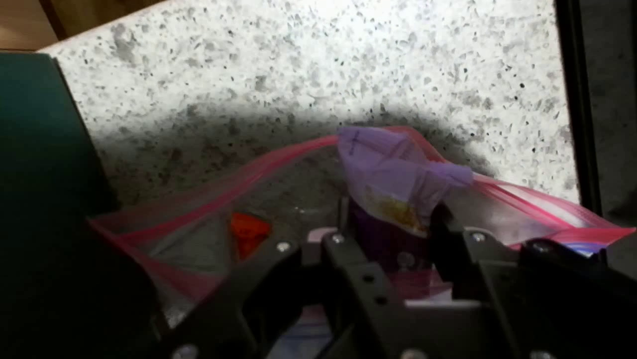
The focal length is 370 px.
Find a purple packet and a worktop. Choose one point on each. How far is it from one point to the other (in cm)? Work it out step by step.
Purple packet: at (383, 164), depth ≈ 14.8 cm
Worktop: at (318, 70), depth ≈ 20.7 cm
Difference across the image ≈ 6.2 cm
Depth difference = 20.7 - 14.8 = 5.9 cm
Straight-line distance = √(difference across the image² + depth difference²) = √(6.2² + 5.9²) = 8.6 cm
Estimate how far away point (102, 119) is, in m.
0.224
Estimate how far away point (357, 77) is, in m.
0.207
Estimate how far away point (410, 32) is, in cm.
19.8
